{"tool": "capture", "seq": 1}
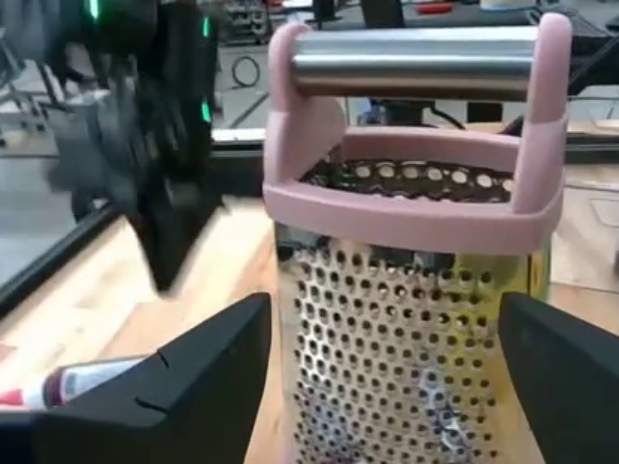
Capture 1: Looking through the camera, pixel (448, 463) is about 21 cm away.
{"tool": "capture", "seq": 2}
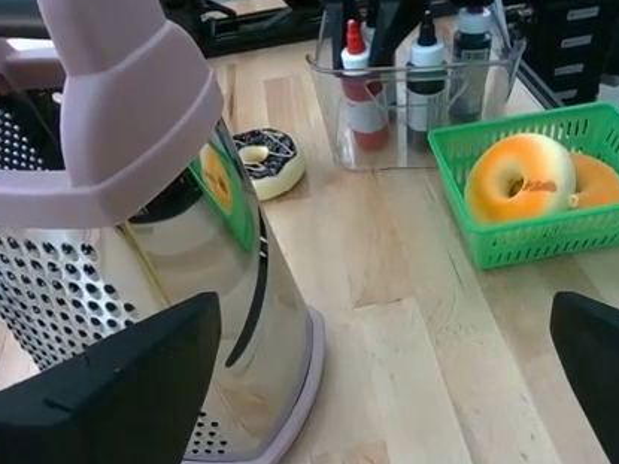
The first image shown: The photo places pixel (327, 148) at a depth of 22 cm.
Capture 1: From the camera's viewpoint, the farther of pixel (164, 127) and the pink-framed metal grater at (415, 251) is pixel (164, 127).
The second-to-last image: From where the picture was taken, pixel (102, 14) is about 27 cm away.
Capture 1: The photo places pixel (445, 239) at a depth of 16 cm.
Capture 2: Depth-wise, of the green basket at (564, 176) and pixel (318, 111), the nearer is the green basket at (564, 176).
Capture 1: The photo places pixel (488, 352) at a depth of 18 cm.
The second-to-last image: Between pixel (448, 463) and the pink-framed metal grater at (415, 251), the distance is 11 cm.
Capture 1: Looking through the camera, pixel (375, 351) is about 20 cm away.
